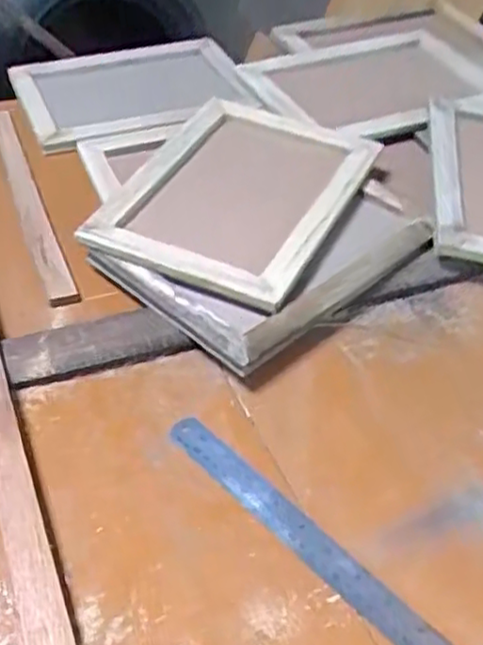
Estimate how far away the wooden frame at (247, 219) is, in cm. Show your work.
Opposite edges: (76, 235), (381, 147)
Actual span ≈ 33.6 cm
Span in pixels = √((381 - 76)² + (235 - 147)²) = 317 px
Focal length ≈ 700 px
Distance from the camera = focal length · actual span / span in pixels = 700 · 33.6 / 317 = 74.2 cm
